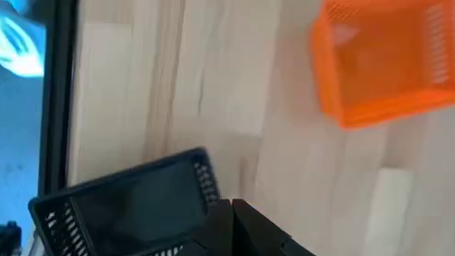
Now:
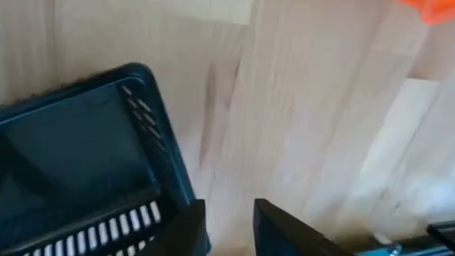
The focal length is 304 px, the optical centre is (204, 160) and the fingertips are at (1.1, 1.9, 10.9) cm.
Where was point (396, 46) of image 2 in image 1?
[363, 148]
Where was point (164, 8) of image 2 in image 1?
[219, 129]
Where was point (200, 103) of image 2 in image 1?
[236, 180]
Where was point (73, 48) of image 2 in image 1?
[174, 147]
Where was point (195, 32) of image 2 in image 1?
[233, 139]
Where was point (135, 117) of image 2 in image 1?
[200, 183]
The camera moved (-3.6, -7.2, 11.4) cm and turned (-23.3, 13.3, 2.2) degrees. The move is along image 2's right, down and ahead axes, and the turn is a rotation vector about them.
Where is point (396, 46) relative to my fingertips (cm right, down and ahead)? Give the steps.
In image 1: (363, 148)
Lens distortion: small
Corrected for the turn = (363, 148) rotated by (23.3, -13.3, -2.2) degrees = (289, 16)
Shift in x = 289 - 396 = -107 px
Pixels from centre = 289 - 204 = 85 px
Depth = (focal length * move right - pixels from centre * move ahead) / shift = (304 * (-3.6) - 85 * 11.4) / (-107) = (-1094.4 - 969) / (-107) = -2063.4 / (-107) = 19.3 cm
Right of the camera ~ 12.4 cm
Down from the camera ~ -7.3 cm
From the fingertips = (right, down, depth) - fingertips = (12.4, -7.3, 19.3) - (1.1, 1.9, 10.9) = (11.3, -9.2, 8.4) cm
Between the fingers? no
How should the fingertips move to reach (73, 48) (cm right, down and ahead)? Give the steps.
In image 1: (174, 147)
Lens distortion: small
Corrected for the turn = (174, 147) rotated by (23.3, -13.3, -2.2) degrees = (88, 11)
Shift in y = 11 - 48 = -37 px
Pixels from centre = 11 - 160 = -149 px
Depth = (focal length * move down - pixels from centre * move ahead) / shift = (304 * (-7.2) - (-149) * 11.4) / (-37) = (-2188.8 - (-1698.6)) / (-37) = -490.2 / (-37) = 13.2 cm
Right of the camera = (x - centre x) * depth / focal length = (73 - 204) * 13.2 / 304 = -5.7 cm
Down from the camera = (y - centre y) * depth / focal length = (48 - 160) * 13.2 / 304 = -4.9 cm
From the fingertips = (right, down, depth) - fingertips = (-5.7, -4.9, 13.2) - (1.1, 1.9, 10.9) = (-6.8, -6.8, 2.3) cm
Between the fingers? no
